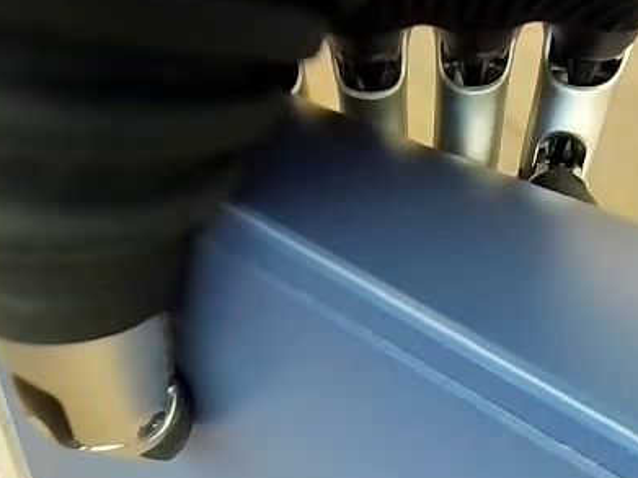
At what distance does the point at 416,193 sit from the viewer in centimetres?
8.3

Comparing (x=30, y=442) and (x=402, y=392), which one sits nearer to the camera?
(x=402, y=392)

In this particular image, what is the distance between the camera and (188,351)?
0.289ft

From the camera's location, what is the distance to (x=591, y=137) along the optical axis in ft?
0.370

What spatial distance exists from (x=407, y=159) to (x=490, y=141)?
0.152ft

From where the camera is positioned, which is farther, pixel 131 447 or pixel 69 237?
pixel 131 447

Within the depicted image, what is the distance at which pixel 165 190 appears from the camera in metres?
0.065

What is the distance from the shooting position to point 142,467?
11.1 centimetres

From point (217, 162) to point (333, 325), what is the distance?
0.026m

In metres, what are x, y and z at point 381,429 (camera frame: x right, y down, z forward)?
(0.009, 0.027, 0.071)

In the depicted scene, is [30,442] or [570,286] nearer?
[570,286]

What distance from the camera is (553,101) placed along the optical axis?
110 millimetres

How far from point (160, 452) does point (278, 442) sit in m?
0.021

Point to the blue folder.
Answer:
(503, 416)

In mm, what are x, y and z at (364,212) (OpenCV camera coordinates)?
(7, -4, 77)

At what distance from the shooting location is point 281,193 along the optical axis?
0.259ft

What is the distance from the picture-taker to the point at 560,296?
0.227ft

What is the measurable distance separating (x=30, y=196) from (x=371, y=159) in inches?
2.04
